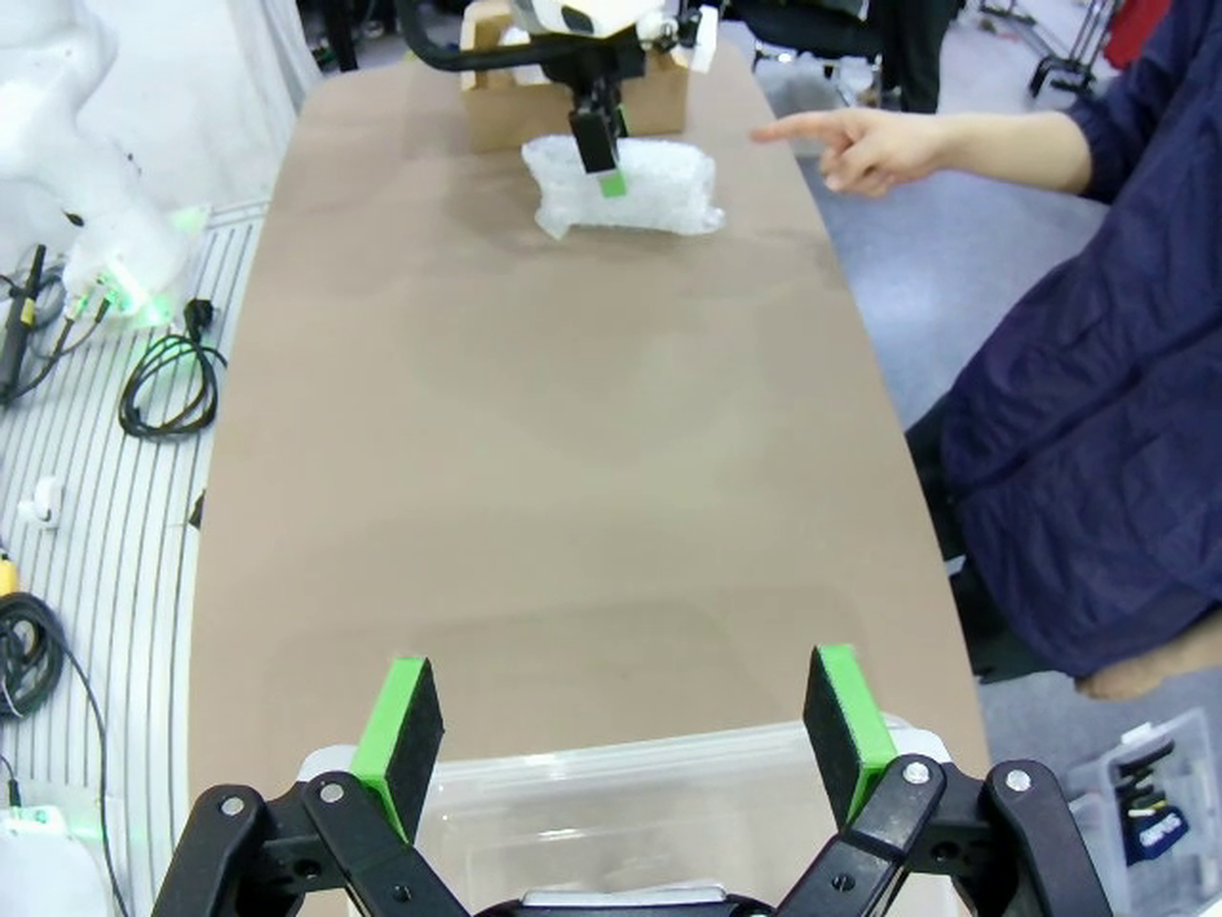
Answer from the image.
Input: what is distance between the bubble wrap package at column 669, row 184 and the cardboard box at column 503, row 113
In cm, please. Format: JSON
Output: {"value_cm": 22.3}
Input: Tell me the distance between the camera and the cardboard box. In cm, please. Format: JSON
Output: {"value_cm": 67.3}
